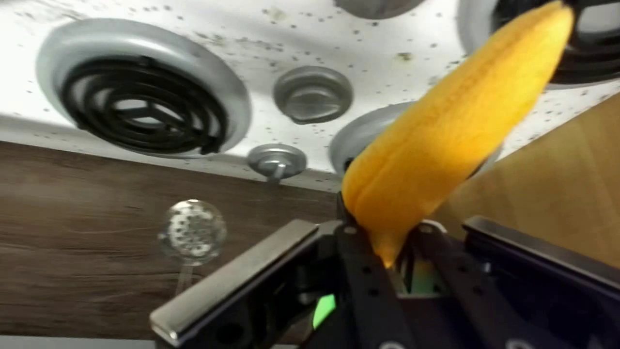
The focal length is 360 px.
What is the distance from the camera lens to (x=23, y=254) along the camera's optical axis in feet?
0.918

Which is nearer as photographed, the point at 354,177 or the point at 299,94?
the point at 354,177

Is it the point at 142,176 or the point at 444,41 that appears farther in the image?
the point at 142,176

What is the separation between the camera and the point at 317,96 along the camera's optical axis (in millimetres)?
229

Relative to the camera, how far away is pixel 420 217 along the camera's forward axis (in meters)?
0.123

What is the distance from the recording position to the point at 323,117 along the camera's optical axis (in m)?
0.244

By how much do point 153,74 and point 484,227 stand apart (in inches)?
7.47

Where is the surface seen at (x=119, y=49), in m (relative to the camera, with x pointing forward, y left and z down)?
(0.198, 0.106, -0.070)

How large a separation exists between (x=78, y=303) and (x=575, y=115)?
0.391 meters

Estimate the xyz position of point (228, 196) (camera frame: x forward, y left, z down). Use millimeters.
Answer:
(344, 79, 20)

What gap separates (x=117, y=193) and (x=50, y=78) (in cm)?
11.9

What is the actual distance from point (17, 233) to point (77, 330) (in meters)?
0.092

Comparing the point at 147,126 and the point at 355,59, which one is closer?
the point at 355,59

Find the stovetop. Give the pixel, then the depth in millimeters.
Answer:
[388, 82], 222 millimeters

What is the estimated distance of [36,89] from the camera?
246 millimetres

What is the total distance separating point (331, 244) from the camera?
121 mm

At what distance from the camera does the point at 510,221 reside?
0.285m

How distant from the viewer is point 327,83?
0.220 m
